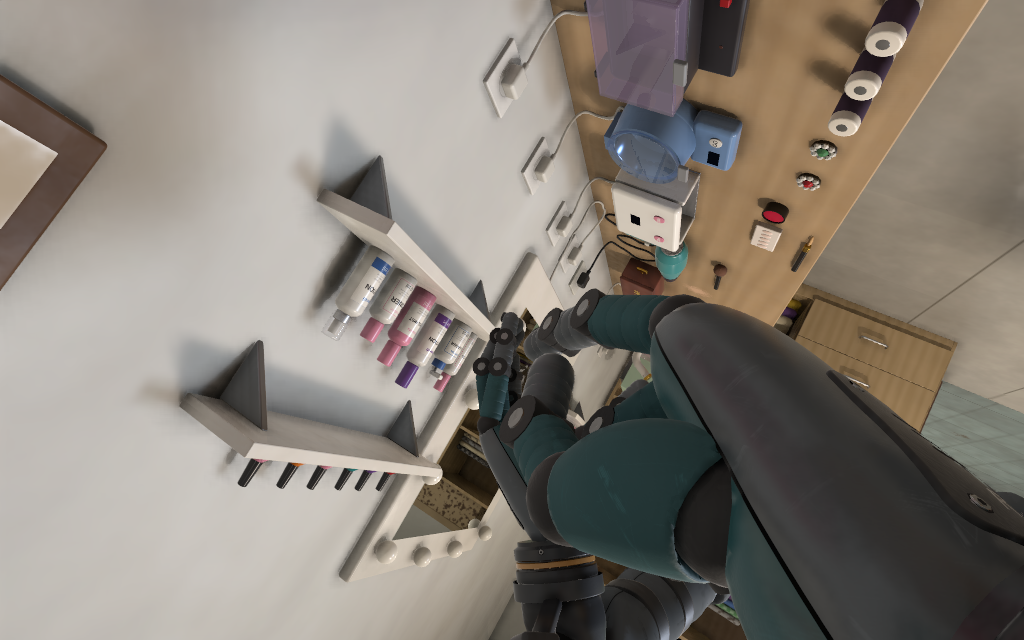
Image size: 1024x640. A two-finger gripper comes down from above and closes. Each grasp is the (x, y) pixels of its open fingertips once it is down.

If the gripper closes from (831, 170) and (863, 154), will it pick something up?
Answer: No

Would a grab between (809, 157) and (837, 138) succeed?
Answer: Yes

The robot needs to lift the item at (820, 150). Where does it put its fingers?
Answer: [[798, 147], [848, 148]]

